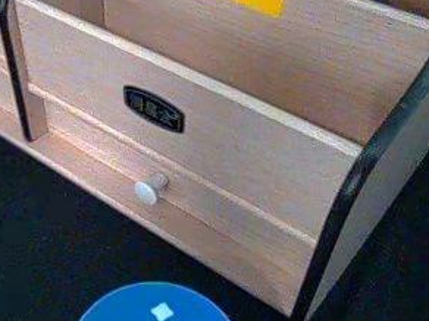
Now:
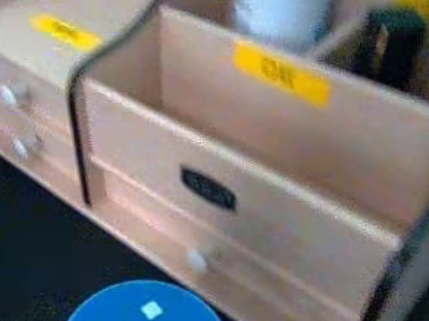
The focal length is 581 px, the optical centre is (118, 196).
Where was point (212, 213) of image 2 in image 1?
[160, 138]
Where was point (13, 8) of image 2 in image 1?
out of view
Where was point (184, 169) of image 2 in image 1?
[129, 91]
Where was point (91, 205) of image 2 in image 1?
[33, 142]
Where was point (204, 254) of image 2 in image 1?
[154, 185]
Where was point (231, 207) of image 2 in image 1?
[180, 129]
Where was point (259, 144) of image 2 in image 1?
[210, 65]
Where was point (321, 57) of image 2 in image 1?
out of view
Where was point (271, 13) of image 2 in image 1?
out of view
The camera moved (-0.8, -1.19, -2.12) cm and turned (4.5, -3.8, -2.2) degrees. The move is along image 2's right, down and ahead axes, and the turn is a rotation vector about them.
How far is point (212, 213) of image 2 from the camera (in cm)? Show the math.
In image 1: (160, 138)
Lens distortion: small
Without the rotation = (160, 138) rotated by (-4.5, 3.8, 2.2) degrees = (200, 186)
Shift in y = 186 - 213 = -27 px
Pixels from centre = 186 - 196 = -10 px
Depth = (focal length × move down - pixels from centre × move ahead) / shift = (581 × (-1.19) - (-10) × (-2.12)) / (-27) = (-691.39 - 21.2) / (-27) = -712.59 / (-27) = 26.4 cm
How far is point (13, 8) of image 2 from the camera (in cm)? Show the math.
In image 1: out of view, so can't triangulate
Depth ≈ 35.4 cm
